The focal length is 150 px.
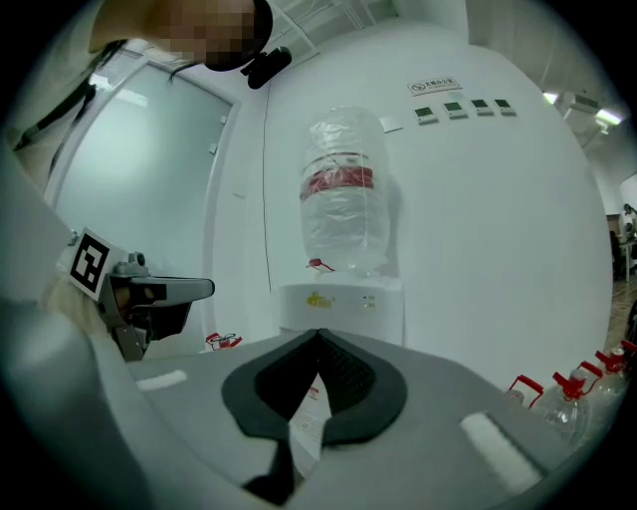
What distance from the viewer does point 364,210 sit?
325 millimetres

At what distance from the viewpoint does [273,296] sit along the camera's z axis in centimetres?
37.1

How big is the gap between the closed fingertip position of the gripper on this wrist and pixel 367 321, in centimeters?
17.2

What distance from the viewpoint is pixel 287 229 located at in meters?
0.750

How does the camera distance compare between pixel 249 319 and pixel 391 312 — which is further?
pixel 249 319

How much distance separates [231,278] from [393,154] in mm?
1078

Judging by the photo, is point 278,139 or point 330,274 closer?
point 330,274

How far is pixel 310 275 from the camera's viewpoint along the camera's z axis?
2.132 ft

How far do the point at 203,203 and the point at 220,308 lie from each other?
667 millimetres

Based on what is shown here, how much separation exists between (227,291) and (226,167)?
857mm

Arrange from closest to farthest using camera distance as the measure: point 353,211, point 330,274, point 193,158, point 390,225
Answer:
point 353,211, point 330,274, point 390,225, point 193,158

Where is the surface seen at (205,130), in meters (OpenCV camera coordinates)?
(-0.849, -0.920, 0.780)

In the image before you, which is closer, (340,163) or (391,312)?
(391,312)

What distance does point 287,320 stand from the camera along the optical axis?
0.334 m

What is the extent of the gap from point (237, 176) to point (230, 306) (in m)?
0.903

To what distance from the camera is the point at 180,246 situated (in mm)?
688

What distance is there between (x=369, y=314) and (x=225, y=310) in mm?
903

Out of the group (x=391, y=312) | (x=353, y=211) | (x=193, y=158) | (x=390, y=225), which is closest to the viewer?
(x=391, y=312)

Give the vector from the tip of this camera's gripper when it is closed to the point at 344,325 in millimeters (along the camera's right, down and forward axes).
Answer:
(55, 79, 152)

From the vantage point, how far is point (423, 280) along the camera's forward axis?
16.87 inches

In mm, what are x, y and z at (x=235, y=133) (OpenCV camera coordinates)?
(-676, -970, 940)

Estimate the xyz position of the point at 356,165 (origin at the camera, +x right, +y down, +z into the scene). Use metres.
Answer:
(0.094, -0.217, 0.336)

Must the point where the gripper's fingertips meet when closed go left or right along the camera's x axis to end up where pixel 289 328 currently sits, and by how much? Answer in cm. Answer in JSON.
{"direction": "left", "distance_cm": 6.2}

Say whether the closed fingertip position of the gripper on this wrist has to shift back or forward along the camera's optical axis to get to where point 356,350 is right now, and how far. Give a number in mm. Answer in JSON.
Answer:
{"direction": "back", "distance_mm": 34}

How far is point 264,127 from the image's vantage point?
1021 millimetres

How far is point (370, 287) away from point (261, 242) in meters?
0.758

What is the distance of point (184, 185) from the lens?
710mm
